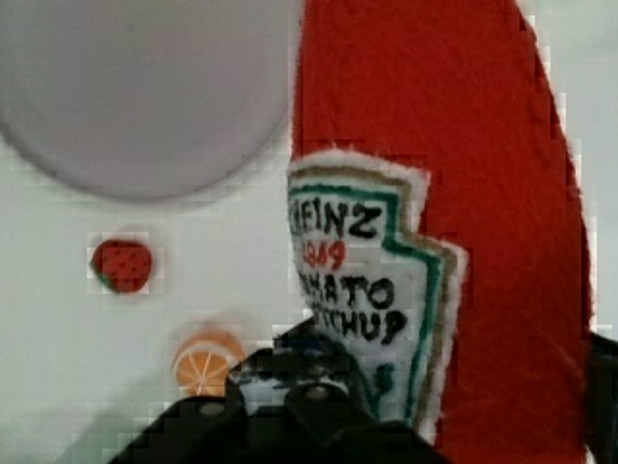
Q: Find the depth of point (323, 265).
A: Maybe 13.4 centimetres.
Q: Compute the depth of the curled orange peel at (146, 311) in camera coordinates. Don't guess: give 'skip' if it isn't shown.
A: skip
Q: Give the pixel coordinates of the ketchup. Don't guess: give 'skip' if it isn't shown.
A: (479, 194)
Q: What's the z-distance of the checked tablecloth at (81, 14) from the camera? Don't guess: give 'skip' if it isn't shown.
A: skip
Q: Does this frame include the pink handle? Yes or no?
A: no
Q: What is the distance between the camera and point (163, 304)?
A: Roughly 41.7 centimetres from the viewpoint.
